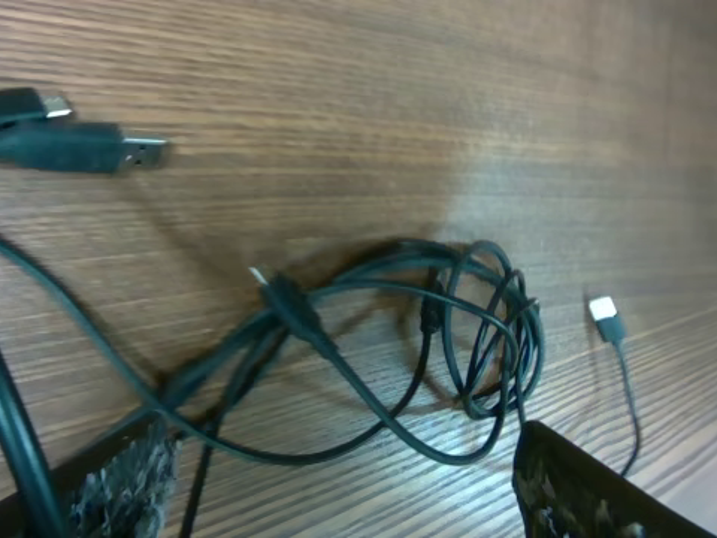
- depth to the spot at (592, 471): 2.9 inches.
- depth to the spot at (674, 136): 14.2 inches.
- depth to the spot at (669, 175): 14.1 inches.
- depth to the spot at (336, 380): 7.9 inches.
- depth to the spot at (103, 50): 5.8 inches.
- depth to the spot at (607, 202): 12.3 inches.
